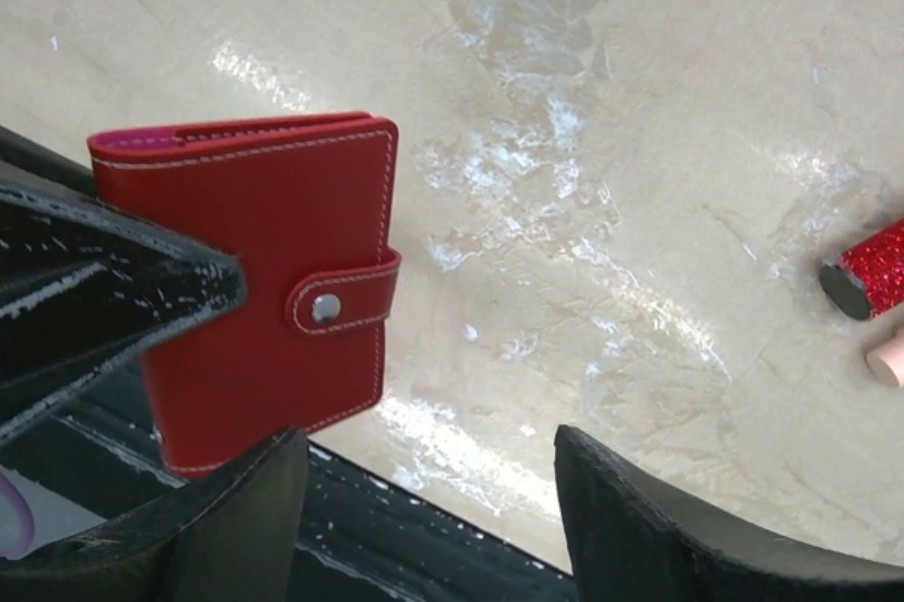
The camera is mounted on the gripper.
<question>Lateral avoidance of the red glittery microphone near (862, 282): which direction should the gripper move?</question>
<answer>left</answer>
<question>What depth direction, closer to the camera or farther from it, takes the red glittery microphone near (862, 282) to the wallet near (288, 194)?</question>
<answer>closer</answer>
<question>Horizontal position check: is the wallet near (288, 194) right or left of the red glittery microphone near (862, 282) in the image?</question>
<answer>left</answer>
